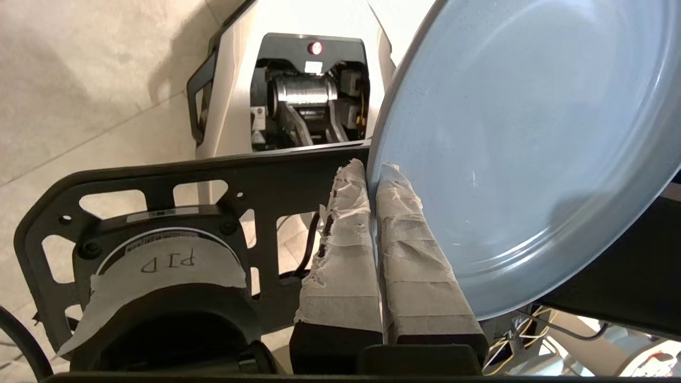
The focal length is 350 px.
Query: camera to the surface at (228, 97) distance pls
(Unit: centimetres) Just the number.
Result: 83.8
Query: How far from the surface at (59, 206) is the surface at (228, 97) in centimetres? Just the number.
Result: 65.3
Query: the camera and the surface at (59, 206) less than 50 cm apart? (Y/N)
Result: Y
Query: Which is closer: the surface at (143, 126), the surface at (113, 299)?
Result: surface at (113, 299)
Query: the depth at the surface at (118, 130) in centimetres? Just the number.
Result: 94.7
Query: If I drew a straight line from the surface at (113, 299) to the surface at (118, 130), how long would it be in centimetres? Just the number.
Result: 92.7
